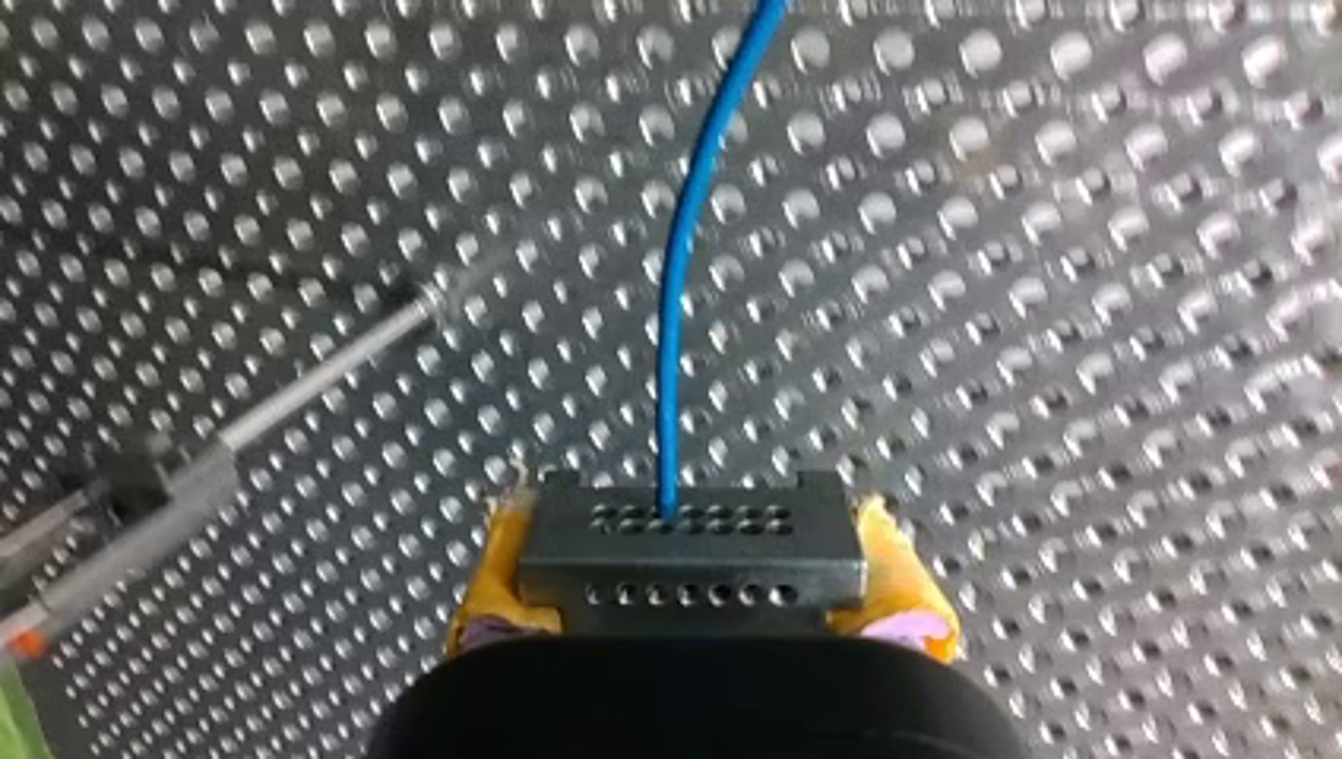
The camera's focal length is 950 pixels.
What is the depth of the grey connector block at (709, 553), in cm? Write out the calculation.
Physical size: about 3.9 cm
Edges: (523, 553), (859, 553)
Apparent size = 859 - 523 = 336 px
Distance = focal length * physical size / apparent size = 950 * 3.9 / 336 = 11.0 cm
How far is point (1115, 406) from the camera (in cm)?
25.5
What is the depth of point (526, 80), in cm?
25.9
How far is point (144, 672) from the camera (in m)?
0.448
